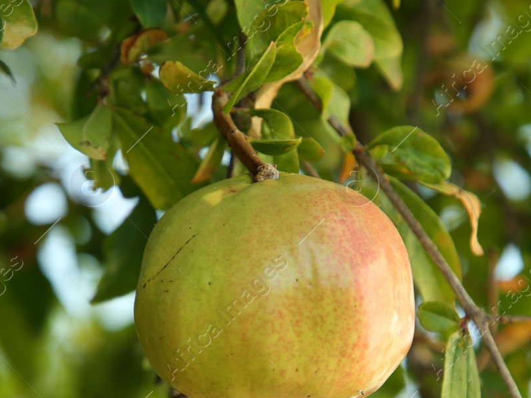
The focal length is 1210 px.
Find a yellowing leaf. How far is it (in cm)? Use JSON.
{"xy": [468, 207], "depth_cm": 38.4}
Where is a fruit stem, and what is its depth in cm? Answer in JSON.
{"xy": [241, 142], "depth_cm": 34.2}
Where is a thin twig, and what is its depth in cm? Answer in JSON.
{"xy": [480, 324], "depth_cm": 34.6}
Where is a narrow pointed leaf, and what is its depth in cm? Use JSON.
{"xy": [453, 383], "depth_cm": 35.5}
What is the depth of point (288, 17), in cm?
34.9
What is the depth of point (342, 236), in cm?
32.7
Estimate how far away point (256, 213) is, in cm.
32.5
